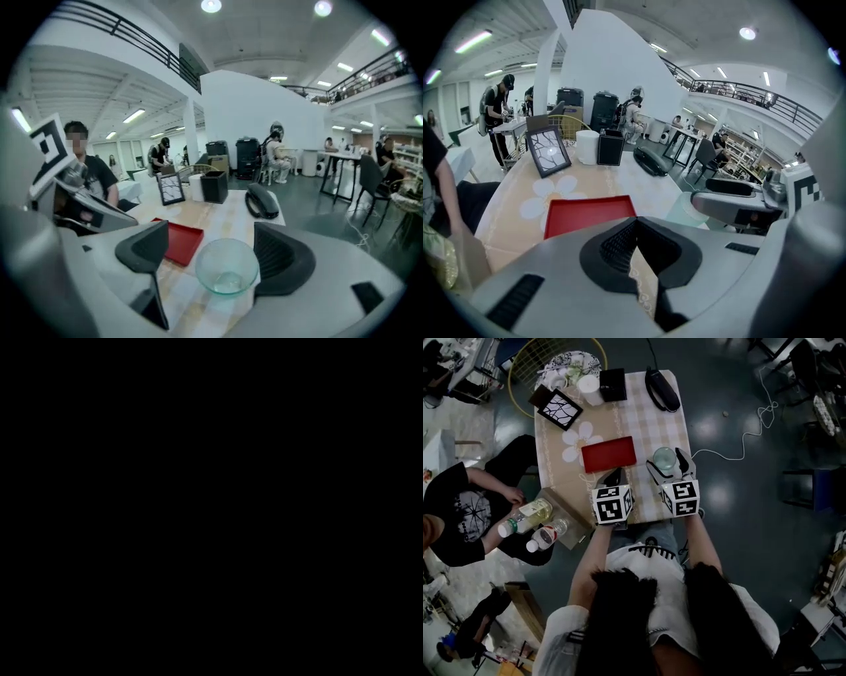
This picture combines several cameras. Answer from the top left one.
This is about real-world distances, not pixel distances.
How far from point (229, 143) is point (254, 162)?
1029 mm

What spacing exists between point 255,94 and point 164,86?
2.472 m

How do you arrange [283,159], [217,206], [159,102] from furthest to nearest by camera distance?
[159,102]
[283,159]
[217,206]

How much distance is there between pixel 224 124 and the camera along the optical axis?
9.301 ft

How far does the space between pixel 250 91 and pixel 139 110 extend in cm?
320.5

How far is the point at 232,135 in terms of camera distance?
2.829m

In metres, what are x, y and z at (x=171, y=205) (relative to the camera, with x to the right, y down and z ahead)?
(-0.185, 0.149, 0.420)

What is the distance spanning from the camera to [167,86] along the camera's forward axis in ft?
5.185

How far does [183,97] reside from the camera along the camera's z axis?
2221 mm

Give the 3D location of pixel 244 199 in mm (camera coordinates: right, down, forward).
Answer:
(135, 114, 390)

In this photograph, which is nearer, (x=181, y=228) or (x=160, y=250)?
(x=160, y=250)

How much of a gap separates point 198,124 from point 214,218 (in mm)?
4344

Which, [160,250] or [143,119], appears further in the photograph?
[143,119]

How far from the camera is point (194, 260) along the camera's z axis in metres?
0.170

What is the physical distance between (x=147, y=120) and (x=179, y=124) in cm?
137.2

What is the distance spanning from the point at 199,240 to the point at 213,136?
3067mm

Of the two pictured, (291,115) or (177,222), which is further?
(291,115)

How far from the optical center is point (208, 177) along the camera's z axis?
0.375 m

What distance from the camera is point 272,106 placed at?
2347mm

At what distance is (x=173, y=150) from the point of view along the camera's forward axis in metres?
4.681

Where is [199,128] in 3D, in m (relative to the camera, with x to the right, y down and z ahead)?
(-0.537, -1.827, 4.028)

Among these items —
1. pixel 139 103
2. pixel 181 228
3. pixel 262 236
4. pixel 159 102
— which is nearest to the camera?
pixel 262 236

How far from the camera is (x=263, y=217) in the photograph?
0.881 feet
